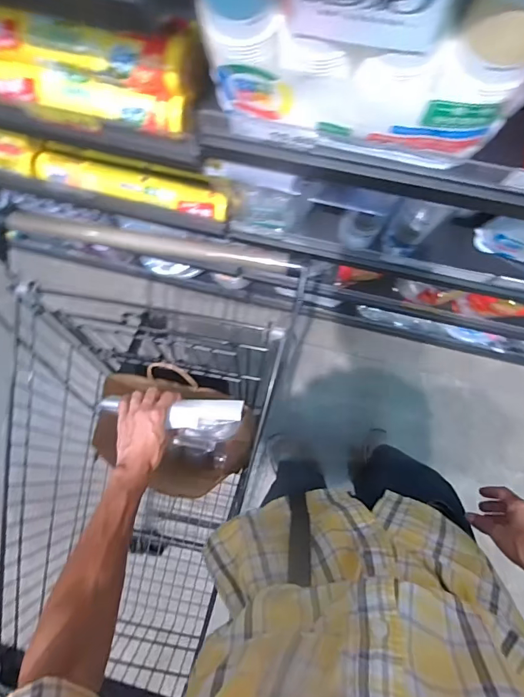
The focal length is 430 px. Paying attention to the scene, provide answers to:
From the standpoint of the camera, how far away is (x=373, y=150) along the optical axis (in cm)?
46.5

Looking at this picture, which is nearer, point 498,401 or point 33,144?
point 33,144

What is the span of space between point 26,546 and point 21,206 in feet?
2.43

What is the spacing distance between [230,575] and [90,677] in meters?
0.17

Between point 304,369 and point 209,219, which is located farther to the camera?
point 304,369

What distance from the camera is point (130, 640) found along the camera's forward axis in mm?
868

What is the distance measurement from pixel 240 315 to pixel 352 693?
1279mm

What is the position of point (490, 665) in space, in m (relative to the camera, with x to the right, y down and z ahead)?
(0.154, 0.214, 0.301)

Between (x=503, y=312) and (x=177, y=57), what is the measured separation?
30.04 inches

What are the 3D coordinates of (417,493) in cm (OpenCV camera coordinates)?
(28.1, 26.1, 78.9)

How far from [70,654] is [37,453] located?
46.2cm

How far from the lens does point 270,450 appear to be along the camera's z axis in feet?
4.61

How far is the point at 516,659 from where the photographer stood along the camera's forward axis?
1.197 feet

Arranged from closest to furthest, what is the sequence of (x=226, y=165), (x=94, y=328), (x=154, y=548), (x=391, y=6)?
(x=391, y=6)
(x=226, y=165)
(x=94, y=328)
(x=154, y=548)

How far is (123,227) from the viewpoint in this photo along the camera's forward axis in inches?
40.28

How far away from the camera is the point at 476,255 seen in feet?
2.51

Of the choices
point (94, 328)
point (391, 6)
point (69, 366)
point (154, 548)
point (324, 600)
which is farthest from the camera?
point (154, 548)

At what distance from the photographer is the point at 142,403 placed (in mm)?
650

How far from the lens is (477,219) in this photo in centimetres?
73.1

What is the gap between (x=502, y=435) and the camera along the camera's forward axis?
4.614 feet

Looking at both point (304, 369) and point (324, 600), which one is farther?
point (304, 369)

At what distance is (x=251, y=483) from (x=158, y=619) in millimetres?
531

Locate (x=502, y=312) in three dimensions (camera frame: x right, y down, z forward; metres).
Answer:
(0.490, -0.074, 0.879)
